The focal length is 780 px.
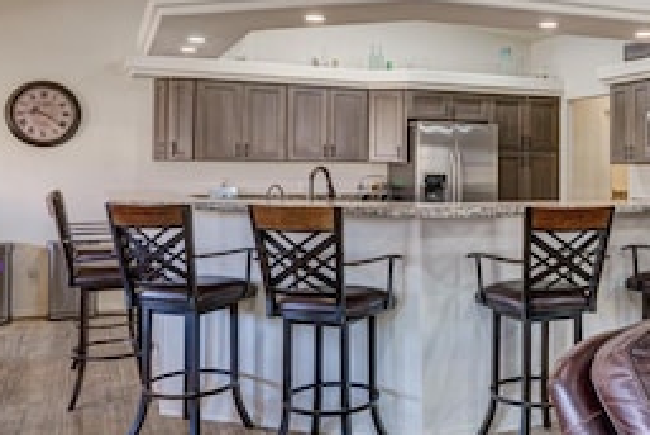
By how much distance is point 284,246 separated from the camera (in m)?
3.62

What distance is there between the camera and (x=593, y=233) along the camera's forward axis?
3.50 meters

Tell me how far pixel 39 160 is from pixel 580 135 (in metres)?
5.16

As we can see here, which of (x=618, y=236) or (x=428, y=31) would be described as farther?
(x=428, y=31)

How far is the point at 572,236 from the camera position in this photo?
151 inches

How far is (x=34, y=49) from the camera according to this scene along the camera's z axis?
6.97m

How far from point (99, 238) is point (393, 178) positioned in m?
2.75

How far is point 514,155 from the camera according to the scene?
779 centimetres

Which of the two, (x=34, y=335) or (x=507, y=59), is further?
(x=507, y=59)

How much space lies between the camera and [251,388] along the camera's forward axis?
414 cm

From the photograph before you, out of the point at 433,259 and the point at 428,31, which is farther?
the point at 428,31

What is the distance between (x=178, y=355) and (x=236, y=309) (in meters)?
0.67

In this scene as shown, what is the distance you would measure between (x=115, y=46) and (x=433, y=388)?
4.69 metres

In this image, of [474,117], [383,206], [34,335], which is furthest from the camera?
[474,117]

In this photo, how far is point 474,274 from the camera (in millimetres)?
3769

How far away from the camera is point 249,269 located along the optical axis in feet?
13.4

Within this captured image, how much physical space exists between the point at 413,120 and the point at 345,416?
178 inches

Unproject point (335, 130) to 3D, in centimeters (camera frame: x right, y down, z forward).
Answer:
(13, -84, 743)

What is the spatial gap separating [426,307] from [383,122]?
4.02m

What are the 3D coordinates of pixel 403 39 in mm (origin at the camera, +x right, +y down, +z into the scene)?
(821, -1836, 7863)

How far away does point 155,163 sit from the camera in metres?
7.21

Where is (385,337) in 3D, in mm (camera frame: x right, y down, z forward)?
(312, 571, 3816)

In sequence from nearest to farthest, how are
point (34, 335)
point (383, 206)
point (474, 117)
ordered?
point (383, 206), point (34, 335), point (474, 117)
